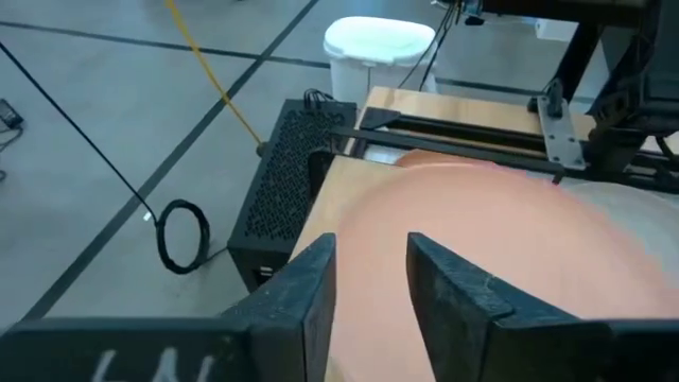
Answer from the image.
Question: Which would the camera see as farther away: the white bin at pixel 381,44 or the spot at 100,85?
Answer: spot at 100,85

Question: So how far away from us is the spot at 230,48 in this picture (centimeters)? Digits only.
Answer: 243.9

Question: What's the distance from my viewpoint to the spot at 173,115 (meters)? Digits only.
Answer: 1.936

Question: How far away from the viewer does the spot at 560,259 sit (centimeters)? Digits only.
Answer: 19.2

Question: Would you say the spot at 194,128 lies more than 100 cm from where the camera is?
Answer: Yep.

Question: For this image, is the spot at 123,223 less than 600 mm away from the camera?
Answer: Nope.

